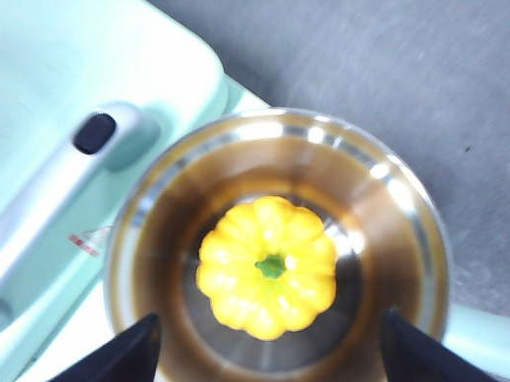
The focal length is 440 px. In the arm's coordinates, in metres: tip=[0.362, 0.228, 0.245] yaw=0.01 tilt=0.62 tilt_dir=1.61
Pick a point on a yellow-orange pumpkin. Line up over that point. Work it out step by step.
Yellow-orange pumpkin: at (268, 268)
Spot straight below the gripper: (273, 329)
Offset right in the picture ≈ -0.003 m
Offset up in the picture ≈ 0.030 m
Picture right, in the arm's axes = (cos(yaw), sin(yaw)) = (cos(0.01), sin(0.01)) = (1.000, 0.010)
Picture up, in the arm's axes = (-sin(yaw), cos(yaw)) = (-0.010, 1.000)
Move = offset right · picture right + offset up · picture up = -0.003 · (1.000, 0.010) + 0.030 · (-0.010, 1.000) = (-0.003, 0.030) m
Goal = tip + move = (0.362, 0.228) + (-0.003, 0.030) = (0.359, 0.258) m
Distance to move = √((-0.003)² + 0.030²) = 0.030 m
Lined up to begin with (within 0.02 m)? 0.030 ≥ 0.02, so no
